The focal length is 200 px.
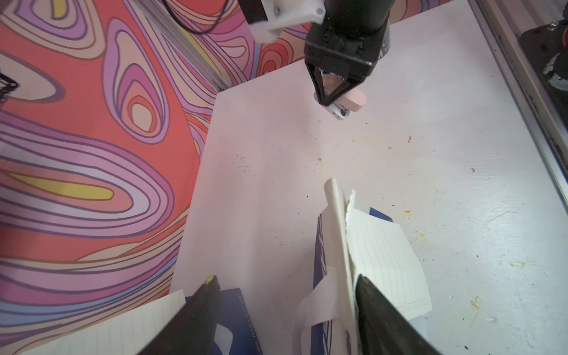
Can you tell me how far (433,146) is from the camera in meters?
0.345

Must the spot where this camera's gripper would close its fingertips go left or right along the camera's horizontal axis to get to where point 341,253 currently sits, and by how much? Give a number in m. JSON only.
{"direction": "right", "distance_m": 0.028}

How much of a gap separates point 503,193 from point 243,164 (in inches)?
19.56

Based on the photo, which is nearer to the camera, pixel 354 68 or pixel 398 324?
pixel 398 324

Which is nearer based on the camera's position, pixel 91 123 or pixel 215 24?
pixel 91 123

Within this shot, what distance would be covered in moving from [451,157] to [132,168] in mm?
651

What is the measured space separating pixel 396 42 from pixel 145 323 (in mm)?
657

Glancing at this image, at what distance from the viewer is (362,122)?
0.424 metres

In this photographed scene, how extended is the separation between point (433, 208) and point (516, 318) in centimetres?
14.0

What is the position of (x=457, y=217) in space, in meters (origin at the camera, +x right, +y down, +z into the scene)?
(0.257, 0.061, 0.297)

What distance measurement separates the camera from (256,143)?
0.539 meters

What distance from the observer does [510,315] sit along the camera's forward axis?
9.52 inches

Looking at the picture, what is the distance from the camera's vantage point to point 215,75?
27.93 inches

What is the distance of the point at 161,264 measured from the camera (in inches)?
19.58

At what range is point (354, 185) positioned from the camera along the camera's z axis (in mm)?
381

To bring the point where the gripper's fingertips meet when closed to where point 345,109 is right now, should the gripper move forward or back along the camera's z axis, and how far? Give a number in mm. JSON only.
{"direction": "forward", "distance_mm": 187}

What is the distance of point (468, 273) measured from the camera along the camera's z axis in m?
0.270

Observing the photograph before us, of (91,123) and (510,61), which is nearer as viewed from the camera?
(510,61)

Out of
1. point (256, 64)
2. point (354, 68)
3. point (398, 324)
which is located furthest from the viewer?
point (256, 64)

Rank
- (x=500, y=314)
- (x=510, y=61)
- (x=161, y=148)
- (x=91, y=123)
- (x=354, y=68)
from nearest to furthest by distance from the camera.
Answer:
(x=354, y=68)
(x=500, y=314)
(x=510, y=61)
(x=91, y=123)
(x=161, y=148)

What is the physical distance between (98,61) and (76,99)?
98 millimetres

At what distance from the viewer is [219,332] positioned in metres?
0.274

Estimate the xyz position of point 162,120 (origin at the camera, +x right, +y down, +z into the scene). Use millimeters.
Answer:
(-336, -138, 543)

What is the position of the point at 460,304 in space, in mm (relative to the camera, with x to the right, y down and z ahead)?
(233, 161, 263)

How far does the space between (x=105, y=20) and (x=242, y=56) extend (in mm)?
337

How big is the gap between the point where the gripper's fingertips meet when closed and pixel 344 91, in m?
0.220

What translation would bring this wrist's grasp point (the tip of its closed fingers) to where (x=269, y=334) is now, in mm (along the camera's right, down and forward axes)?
(-28, 217, 258)
